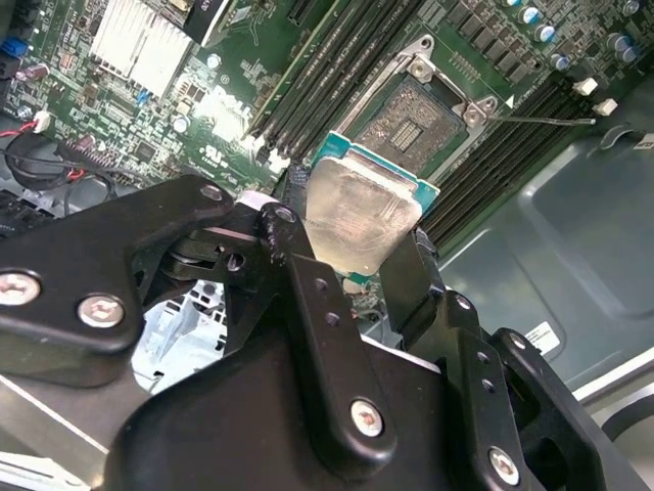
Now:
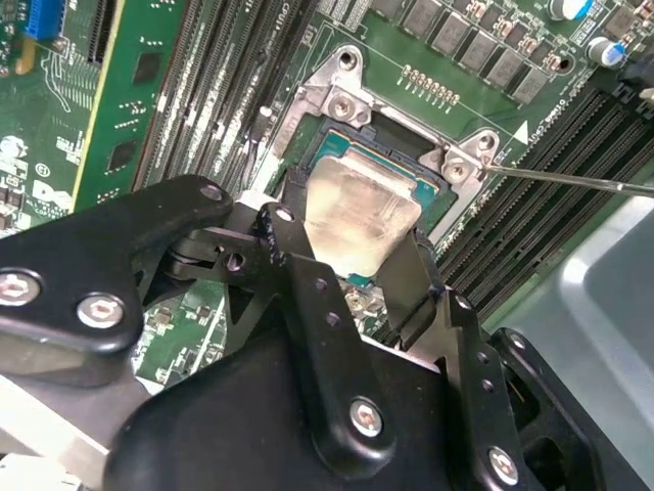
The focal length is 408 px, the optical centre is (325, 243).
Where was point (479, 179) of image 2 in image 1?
[483, 125]
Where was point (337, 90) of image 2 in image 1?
[418, 59]
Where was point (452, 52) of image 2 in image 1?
[481, 49]
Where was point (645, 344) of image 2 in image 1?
[559, 222]
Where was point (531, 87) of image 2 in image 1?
[519, 74]
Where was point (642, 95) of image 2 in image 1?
[573, 87]
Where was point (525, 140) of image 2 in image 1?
[511, 106]
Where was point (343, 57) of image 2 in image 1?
[424, 41]
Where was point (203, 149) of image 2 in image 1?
[331, 82]
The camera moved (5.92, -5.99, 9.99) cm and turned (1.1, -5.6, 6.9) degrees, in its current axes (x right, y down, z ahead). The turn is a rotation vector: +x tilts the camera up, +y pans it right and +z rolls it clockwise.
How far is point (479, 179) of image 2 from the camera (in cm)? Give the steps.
Same point in image 1: (483, 125)
Lens distortion: small
Without the rotation = (483, 125) rotated by (-1.1, 5.6, -6.9) degrees = (514, 107)
Parallax in y = 107 - 179 = -72 px
Pixels from centre = 107 - 243 = -136 px
Depth = (focal length · move down - pixels from centre · move ahead) / parallax = (408 · (-5.99) - (-136) · 9.99) / (-72) = (-2443.92 - (-1358.64)) / (-72) = -1085.28 / (-72) = 15.1 cm
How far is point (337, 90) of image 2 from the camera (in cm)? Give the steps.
Same point in image 1: (418, 59)
Lens distortion: small
Without the rotation = (418, 59) rotated by (-1.1, 5.6, -6.9) degrees = (437, 52)
Parallax in x = 437 - 337 = 100 px
Pixels from centre = 437 - 325 = 112 px
Depth = (focal length · move right - pixels from centre · move ahead) / parallax = (408 · 5.92 - 112 · 9.99) / 100 = (2415.36 - 1118.88) / 100 = 1296.48 / 100 = 13.0 cm
